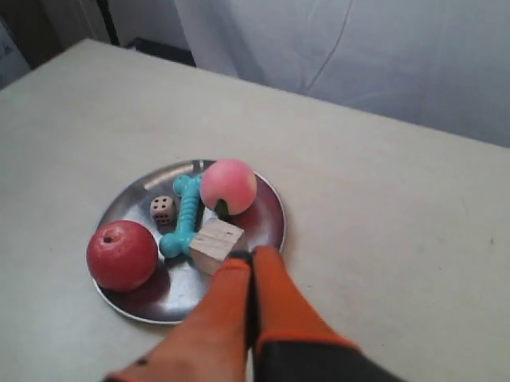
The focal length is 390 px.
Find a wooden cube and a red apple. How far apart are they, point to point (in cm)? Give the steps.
Wooden cube: pixel (218, 238), depth ≈ 47.0 cm
Red apple: pixel (123, 247), depth ≈ 44.9 cm
Difference across the image ≈ 10.7 cm
Depth difference = 47.0 − 44.9 = 2.1 cm
Distance = √(difference across the image² + depth difference²) = √(10.7² + 2.1²) = 10.9 cm
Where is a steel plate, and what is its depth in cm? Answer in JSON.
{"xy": [176, 286], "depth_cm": 48.0}
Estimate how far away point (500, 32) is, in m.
0.601
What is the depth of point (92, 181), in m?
0.650
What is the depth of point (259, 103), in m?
0.758
